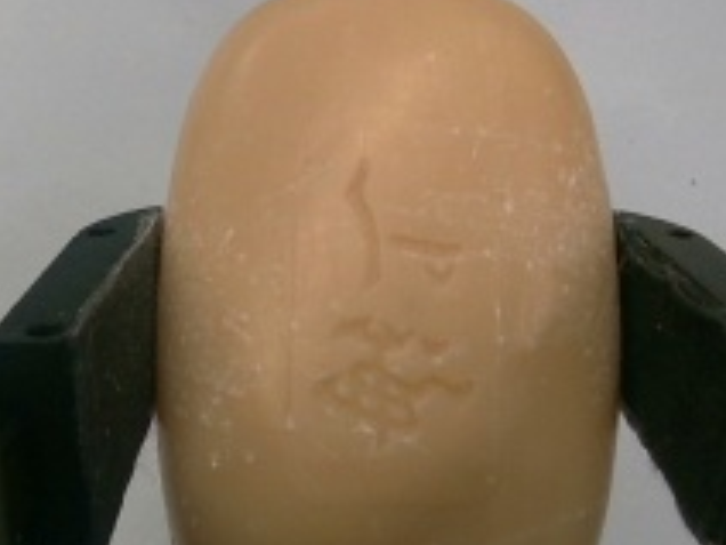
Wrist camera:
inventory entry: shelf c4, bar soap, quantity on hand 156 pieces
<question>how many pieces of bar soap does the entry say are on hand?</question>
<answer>the entry says there are 156 pieces on hand.</answer>
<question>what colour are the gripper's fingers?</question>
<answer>black or very dark</answer>
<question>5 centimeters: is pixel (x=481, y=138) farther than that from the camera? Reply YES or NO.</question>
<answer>YES</answer>
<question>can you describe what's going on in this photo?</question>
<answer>a smooth, rounded object with some marks pressed into its surface sits between the two fingers of a gripper. it has small pale specks scattered over it, and the background is plain.</answer>
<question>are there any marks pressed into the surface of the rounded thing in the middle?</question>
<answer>yes, there are a few shallow marks in it.</answer>
